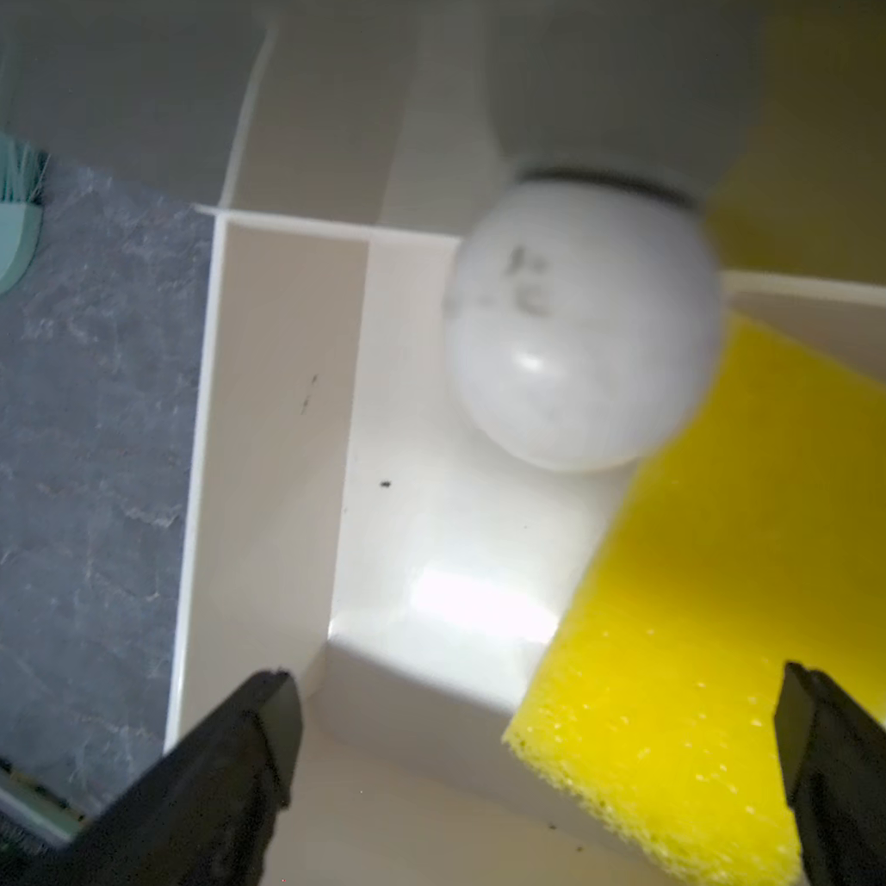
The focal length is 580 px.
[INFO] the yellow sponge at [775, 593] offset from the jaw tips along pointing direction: 0.031 metres.
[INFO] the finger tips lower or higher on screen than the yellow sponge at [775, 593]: Lower.
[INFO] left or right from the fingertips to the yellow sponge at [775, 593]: Right.
